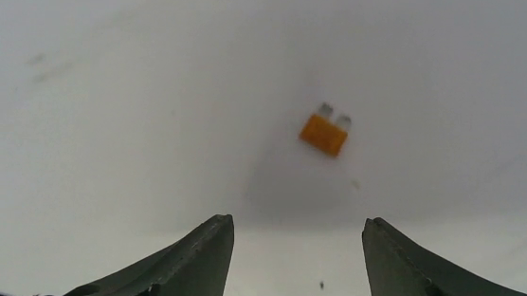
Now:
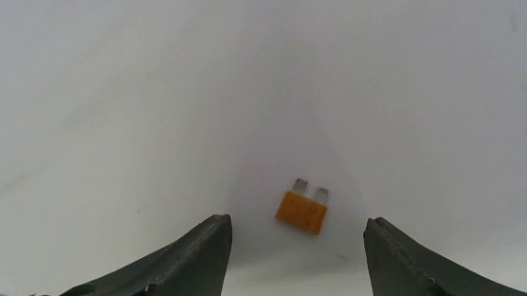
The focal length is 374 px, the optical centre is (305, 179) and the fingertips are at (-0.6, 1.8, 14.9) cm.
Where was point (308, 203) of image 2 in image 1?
[330, 128]
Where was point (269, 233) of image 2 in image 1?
[290, 153]
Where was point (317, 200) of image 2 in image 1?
[339, 126]
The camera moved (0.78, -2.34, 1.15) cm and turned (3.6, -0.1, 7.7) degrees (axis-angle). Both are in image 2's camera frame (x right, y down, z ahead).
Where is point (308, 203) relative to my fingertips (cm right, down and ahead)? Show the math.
Match in image 1: (330, 128)
Lens distortion: small
With the camera's turn undone = (330, 128) rotated by (-3.6, 0.1, -7.7) degrees = (325, 149)
Shift in y = 149 - 203 = -54 px
Pixels from centre = 149 - 179 = -30 px
Depth = (focal length * move down - pixels from centre * move ahead) / shift = (374 * (-2.34) - (-30) * 1.15) / (-54) = (-875.16 - (-34.5)) / (-54) = -840.66 / (-54) = 15.6 cm
Right of the camera = (x - centre x) * depth / focal length = (308 - 305) * 15.6 / 374 = 0.1 cm
Down from the camera = (y - centre y) * depth / focal length = (203 - 179) * 15.6 / 374 = 1.0 cm
Offset = (right, down, depth) - fingertips = (0.1, 1.0, 15.6) - (-0.6, 1.8, 14.9) = (0.7, -0.8, 0.7) cm
If I closed now, would that point be between the fingertips? maybe
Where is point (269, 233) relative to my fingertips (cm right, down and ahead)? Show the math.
Match in image 1: (290, 153)
Lens distortion: small
With the camera's turn undone = (290, 153) rotated by (-3.6, 0.1, -7.7) degrees = (289, 179)
Shift in y = 179 - 233 = -54 px
Pixels from centre = 179 - 179 = 0 px
Depth = (focal length * move down - pixels from centre * move ahead) / shift = (374 * (-2.34) - 0 * 1.15) / (-54) = (-875.16 - 0) / (-54) = -875.16 / (-54) = 16.2 cm
Right of the camera = (x - centre x) * depth / focal length = (269 - 305) * 16.2 / 374 = -1.6 cm
Down from the camera = (y - centre y) * depth / focal length = (233 - 179) * 16.2 / 374 = 2.3 cm
Offset = (right, down, depth) - fingertips = (-1.6, 2.3, 16.2) - (-0.6, 1.8, 14.9) = (-1.0, 0.5, 1.3) cm
If I closed now, would that point be between the fingertips? maybe
